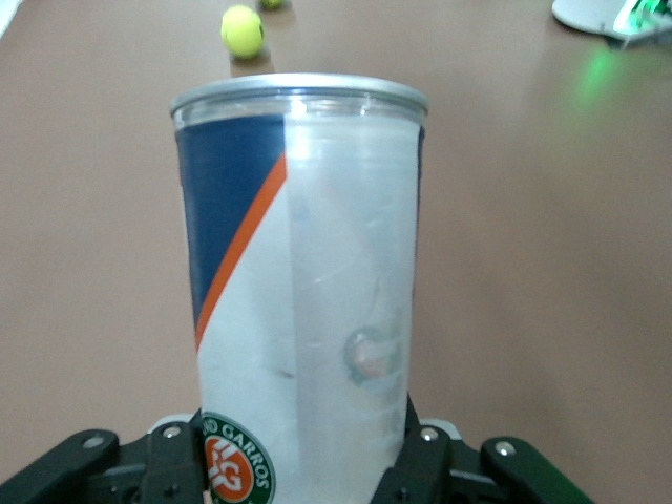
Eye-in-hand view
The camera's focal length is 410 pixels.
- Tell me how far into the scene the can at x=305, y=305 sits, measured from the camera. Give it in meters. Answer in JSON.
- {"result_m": 0.09}
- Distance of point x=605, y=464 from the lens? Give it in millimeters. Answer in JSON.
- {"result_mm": 295}
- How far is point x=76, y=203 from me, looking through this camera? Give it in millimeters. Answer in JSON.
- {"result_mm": 467}
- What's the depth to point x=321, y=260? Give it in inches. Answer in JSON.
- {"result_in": 4}
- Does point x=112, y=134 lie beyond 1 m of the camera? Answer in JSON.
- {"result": false}
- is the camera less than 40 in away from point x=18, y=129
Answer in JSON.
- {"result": true}
